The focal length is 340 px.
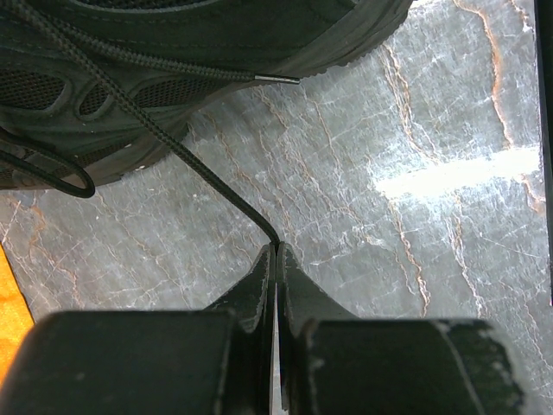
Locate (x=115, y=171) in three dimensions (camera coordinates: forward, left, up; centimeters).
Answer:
(18.2, 9.0, 2.0)

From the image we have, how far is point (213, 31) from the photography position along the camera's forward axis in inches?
3.84

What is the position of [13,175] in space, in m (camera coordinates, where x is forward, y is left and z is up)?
(0.159, 0.128, 0.016)

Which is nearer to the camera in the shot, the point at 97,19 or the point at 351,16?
the point at 97,19

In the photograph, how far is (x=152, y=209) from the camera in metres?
0.21

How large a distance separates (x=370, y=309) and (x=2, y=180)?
0.677 feet

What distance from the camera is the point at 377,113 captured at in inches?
6.70

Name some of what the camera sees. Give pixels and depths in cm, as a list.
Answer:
- shoe [173,52]: 10.3 cm

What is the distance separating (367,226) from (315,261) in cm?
3.6

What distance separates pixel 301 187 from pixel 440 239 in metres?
0.08

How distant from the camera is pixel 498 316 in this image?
188 mm

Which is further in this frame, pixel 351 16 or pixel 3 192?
pixel 3 192

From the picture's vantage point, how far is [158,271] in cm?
21.9

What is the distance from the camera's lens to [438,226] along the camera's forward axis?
18.0 centimetres

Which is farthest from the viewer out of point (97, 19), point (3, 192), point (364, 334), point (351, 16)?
point (3, 192)

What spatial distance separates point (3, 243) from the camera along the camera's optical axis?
0.774 ft

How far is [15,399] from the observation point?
29mm

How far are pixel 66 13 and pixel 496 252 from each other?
207 mm
